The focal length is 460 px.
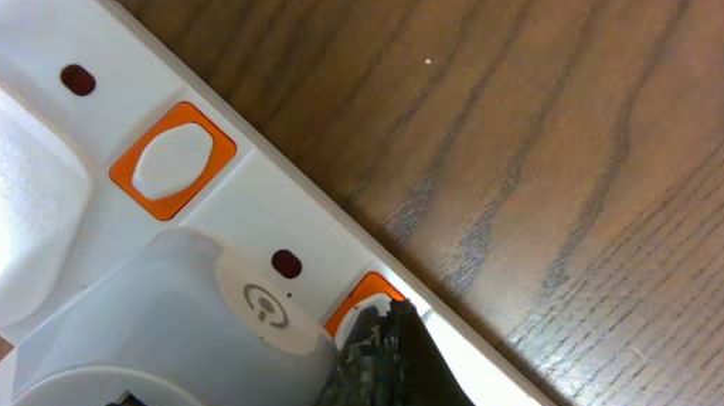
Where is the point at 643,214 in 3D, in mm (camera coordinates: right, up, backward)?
(78, -3, -126)

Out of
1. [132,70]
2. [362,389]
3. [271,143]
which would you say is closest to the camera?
[362,389]

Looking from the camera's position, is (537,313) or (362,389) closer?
(362,389)

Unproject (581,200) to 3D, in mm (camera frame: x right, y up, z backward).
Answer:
(60, 1, -125)

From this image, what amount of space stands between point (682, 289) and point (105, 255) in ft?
0.487

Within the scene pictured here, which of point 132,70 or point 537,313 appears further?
point 537,313

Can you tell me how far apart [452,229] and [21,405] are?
0.095m

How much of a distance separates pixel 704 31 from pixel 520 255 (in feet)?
0.252

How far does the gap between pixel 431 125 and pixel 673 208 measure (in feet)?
0.237

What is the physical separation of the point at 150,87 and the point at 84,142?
0.017 metres

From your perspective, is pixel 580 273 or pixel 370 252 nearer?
pixel 370 252

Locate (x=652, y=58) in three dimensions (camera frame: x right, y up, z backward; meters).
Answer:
(0.077, 0.038, -0.119)

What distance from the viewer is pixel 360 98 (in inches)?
4.60

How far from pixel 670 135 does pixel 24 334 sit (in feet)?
0.534

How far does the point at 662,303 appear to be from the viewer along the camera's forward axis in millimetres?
131

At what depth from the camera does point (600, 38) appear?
0.117 metres

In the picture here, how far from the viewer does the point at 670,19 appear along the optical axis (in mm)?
117

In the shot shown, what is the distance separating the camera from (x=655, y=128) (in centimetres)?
12.2

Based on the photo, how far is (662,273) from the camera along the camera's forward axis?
0.424ft

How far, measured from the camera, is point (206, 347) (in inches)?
2.64

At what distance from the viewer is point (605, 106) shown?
12.0cm

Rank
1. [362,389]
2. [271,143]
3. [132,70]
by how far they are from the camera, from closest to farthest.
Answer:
[362,389], [132,70], [271,143]

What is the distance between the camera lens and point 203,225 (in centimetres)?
9.5
